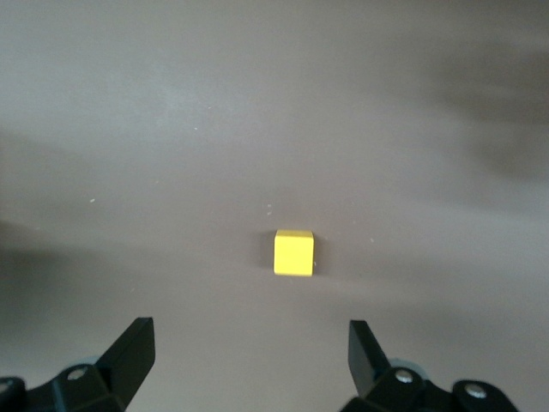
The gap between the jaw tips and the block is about 0.263 m.
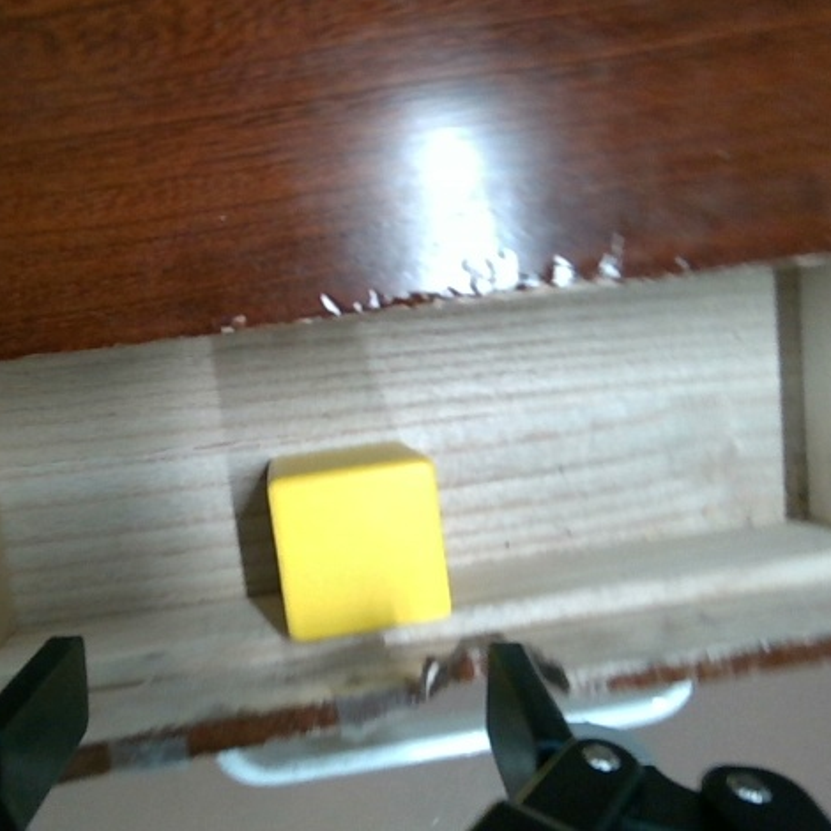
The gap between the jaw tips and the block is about 0.056 m.
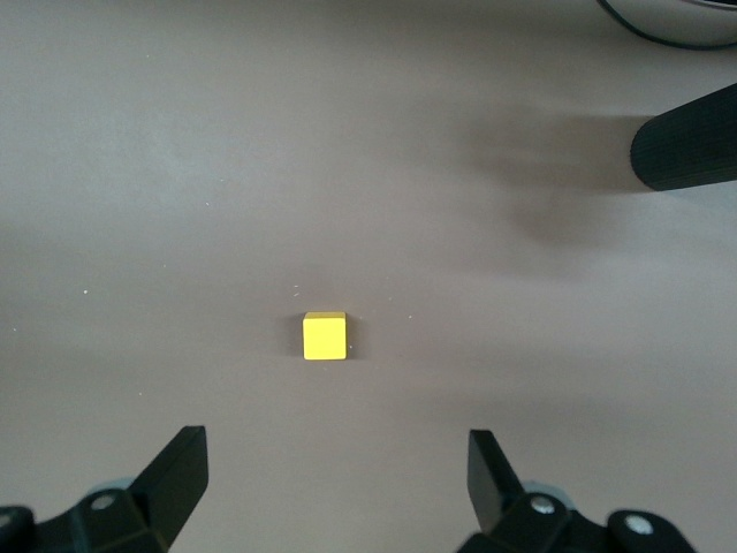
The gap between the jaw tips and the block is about 0.365 m.
